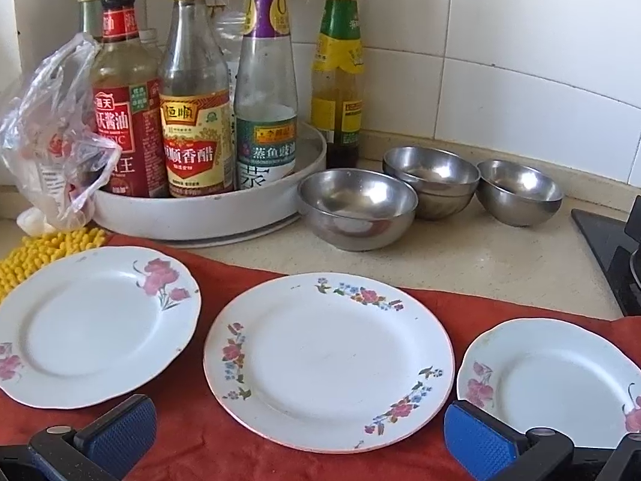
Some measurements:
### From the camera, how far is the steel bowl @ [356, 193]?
It's about 44.7 cm away.

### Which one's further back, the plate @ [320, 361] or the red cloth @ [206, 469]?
the plate

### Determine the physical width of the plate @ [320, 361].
That'd be about 16.8 cm.

